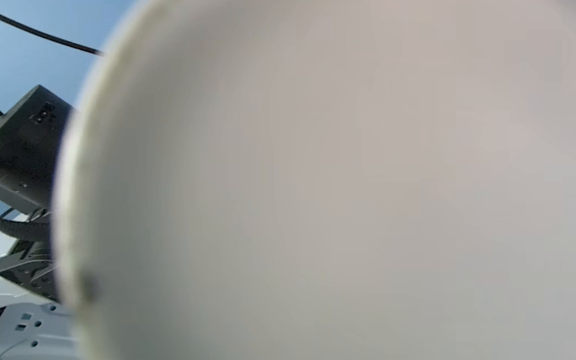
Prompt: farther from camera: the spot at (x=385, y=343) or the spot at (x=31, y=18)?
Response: The spot at (x=31, y=18).

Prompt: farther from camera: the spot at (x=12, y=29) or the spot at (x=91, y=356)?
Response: The spot at (x=12, y=29).

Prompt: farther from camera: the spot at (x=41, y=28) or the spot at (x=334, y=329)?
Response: The spot at (x=41, y=28).

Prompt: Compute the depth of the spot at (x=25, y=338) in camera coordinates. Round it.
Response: Around 0.39 meters.

